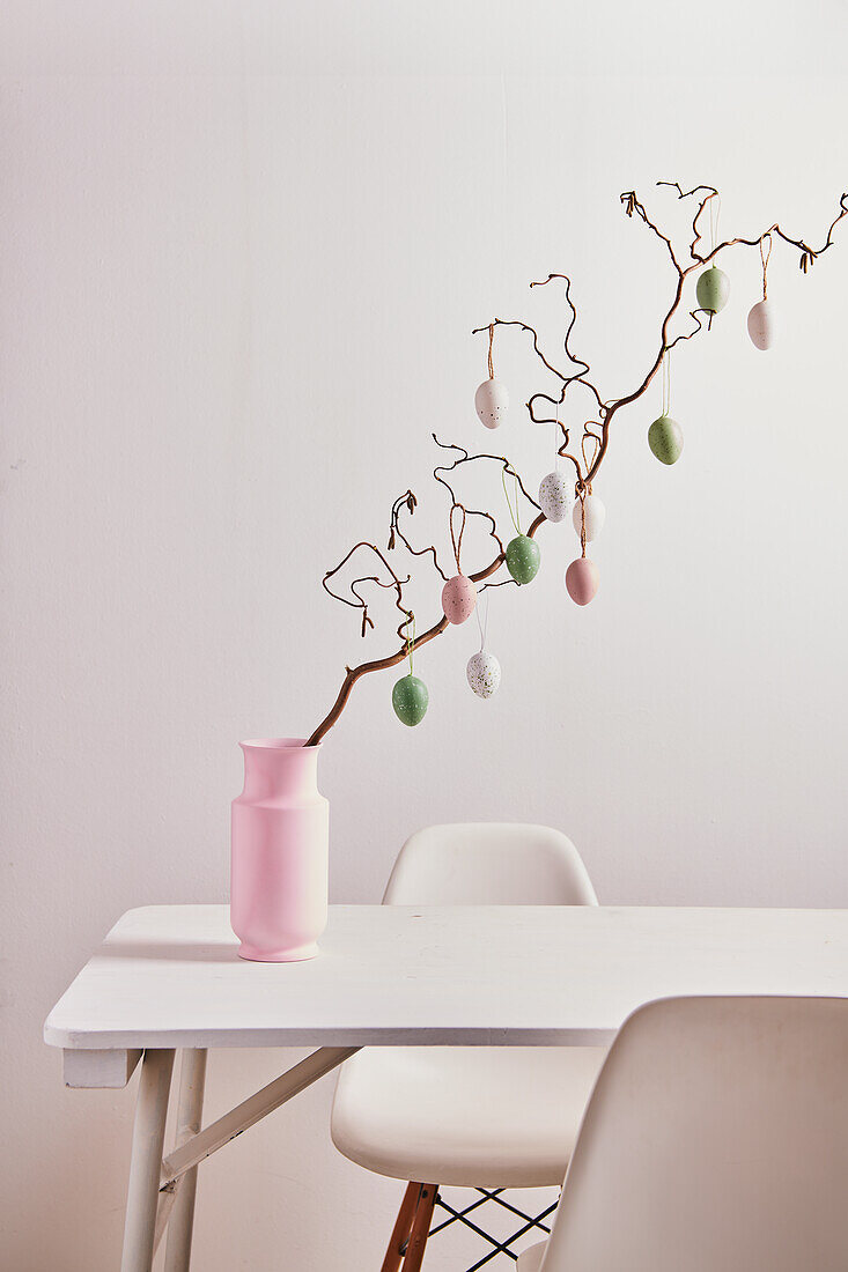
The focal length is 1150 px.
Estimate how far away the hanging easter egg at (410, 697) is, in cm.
139.1
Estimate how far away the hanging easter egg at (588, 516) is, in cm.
147.4
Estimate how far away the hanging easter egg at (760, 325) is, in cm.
156.1
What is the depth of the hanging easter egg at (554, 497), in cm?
143.7
